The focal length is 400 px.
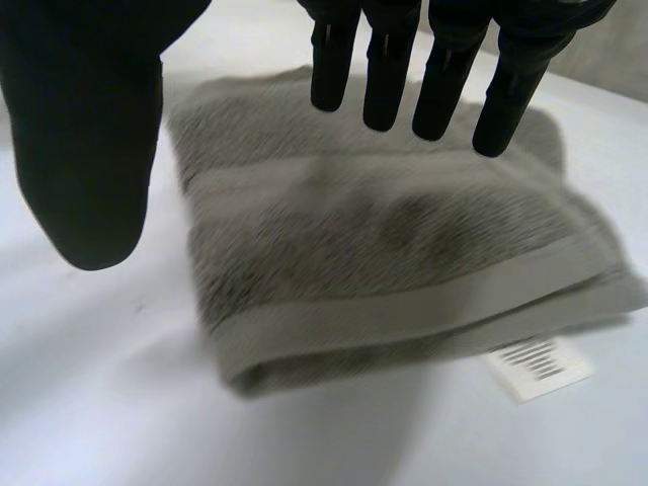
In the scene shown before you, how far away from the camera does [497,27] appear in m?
0.705
